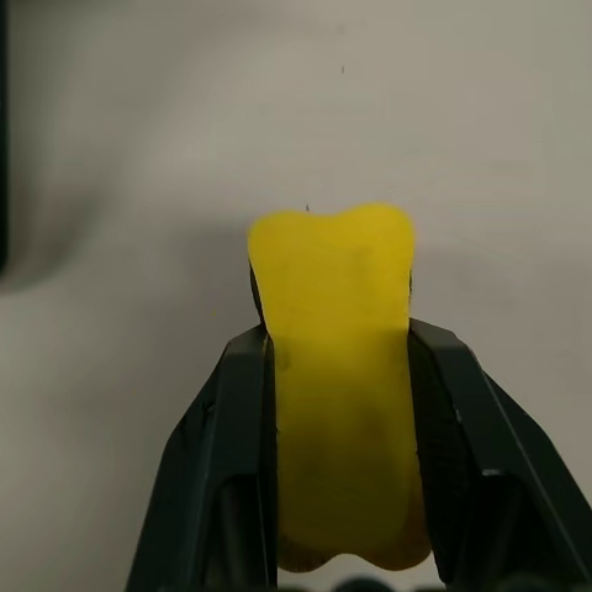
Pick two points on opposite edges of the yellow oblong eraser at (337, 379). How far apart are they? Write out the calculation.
Physical size ≈ 6.4 cm
Edge pixels: (329, 215), (346, 553)
Size in pixels = √((346 − 329)² + (553 − 215)²) = 338 px
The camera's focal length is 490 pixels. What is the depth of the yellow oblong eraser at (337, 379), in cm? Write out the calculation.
Depth = focal length × physical size ÷ size in pixels = 490 × 6.4 ÷ 338 = 9.3 cm
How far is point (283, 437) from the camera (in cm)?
8.6
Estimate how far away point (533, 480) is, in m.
0.061
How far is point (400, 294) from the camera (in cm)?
9.7
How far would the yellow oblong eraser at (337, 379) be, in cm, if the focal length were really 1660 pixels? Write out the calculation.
Depth = focal length × physical size ÷ size in pixels = 1660 × 6.4 ÷ 338 = 31.4 cm
